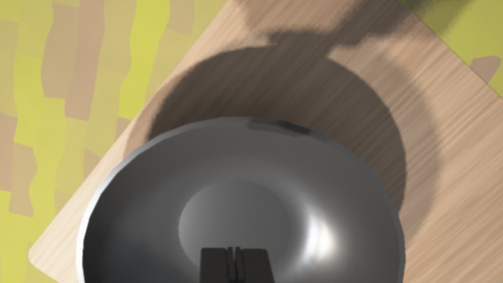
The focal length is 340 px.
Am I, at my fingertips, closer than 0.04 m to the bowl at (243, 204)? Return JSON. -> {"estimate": false}
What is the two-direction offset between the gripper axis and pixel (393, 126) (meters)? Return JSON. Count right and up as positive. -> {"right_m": 0.101, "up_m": 0.029}
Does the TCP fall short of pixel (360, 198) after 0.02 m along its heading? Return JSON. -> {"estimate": true}
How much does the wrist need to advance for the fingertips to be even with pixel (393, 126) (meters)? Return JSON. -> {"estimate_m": 0.085}
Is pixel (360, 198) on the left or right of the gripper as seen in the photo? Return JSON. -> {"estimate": "right"}
